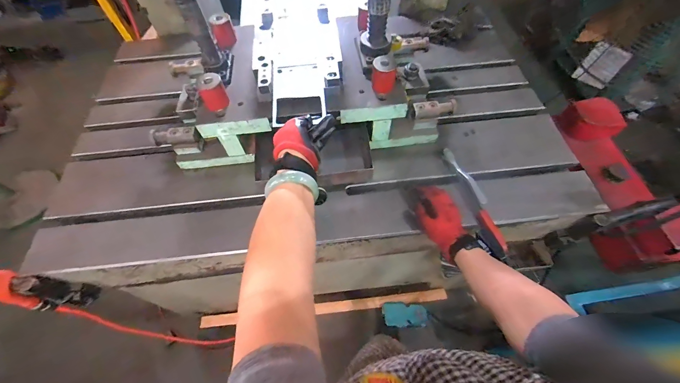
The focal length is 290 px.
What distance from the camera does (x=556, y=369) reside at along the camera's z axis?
324 millimetres

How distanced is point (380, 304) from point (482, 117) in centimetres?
87.3

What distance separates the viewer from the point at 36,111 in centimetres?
161.9

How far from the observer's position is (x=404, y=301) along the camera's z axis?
4.235 ft

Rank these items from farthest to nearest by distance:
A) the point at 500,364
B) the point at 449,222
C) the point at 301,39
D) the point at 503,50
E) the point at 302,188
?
the point at 503,50 > the point at 301,39 > the point at 449,222 > the point at 302,188 > the point at 500,364

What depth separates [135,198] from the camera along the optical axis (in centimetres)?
68.6

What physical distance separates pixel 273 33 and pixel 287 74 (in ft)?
0.450

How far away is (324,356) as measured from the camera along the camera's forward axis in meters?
1.122

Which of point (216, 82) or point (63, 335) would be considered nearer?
point (216, 82)

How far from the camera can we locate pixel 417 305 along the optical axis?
1.251m

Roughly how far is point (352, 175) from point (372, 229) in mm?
151

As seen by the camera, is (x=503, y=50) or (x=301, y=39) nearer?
(x=301, y=39)

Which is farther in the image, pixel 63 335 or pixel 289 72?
pixel 63 335

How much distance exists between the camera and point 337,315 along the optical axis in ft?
3.940

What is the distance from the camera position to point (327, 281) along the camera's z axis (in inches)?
49.60

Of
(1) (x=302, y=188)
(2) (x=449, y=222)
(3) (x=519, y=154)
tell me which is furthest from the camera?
(3) (x=519, y=154)

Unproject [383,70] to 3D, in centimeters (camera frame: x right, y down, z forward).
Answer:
(8.8, -24.5, 59.2)

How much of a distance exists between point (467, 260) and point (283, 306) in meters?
0.345

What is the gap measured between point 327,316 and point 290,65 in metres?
0.972

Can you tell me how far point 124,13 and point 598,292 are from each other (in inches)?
65.67

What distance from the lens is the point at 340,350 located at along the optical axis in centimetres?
116.2

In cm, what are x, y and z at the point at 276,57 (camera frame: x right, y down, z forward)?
(-13.2, -28.0, 60.8)

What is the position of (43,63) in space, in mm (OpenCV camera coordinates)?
(-1860, -801, 1829)
